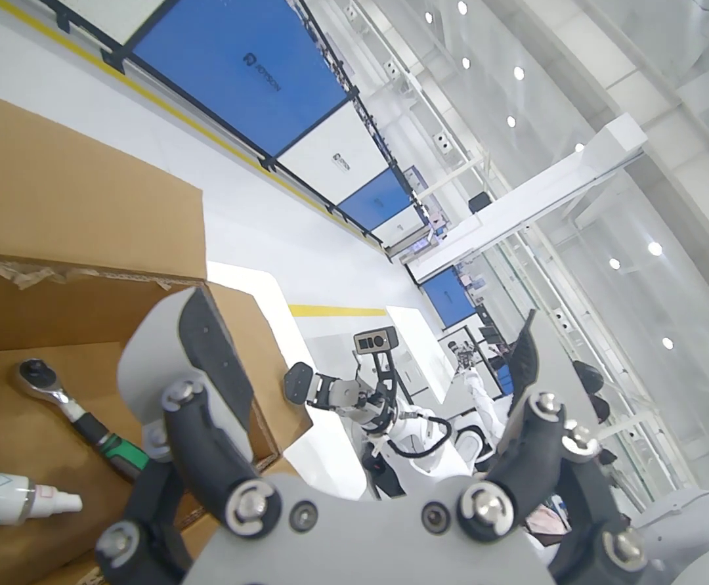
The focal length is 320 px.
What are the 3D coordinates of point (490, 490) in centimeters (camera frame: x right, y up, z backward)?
(2.6, -3.8, -5.7)

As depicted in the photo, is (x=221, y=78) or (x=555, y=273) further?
(x=555, y=273)

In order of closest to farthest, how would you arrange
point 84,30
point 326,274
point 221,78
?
point 84,30
point 221,78
point 326,274

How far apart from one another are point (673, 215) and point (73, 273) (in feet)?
21.75

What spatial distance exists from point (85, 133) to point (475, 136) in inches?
253.07

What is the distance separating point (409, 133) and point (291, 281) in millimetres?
4919

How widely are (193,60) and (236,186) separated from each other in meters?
0.83

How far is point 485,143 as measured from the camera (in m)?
6.05

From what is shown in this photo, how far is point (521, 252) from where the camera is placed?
21.985 feet

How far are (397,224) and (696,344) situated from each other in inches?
214.61

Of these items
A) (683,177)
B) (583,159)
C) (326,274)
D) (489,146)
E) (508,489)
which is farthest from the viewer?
(489,146)

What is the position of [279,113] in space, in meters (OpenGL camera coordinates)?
(-0.644, 1.541, -2.709)

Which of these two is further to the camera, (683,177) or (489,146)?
(489,146)

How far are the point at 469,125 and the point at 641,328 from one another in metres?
5.18

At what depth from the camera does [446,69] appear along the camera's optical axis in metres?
6.12

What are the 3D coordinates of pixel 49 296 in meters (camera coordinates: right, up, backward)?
(-0.271, -0.003, -0.277)

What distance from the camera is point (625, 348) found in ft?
18.43

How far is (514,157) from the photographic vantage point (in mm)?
5868

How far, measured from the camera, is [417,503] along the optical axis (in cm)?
6.0

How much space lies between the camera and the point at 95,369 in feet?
1.25

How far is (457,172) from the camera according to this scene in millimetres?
6123

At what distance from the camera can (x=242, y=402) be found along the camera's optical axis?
10.2 centimetres

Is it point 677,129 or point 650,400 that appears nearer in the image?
point 677,129
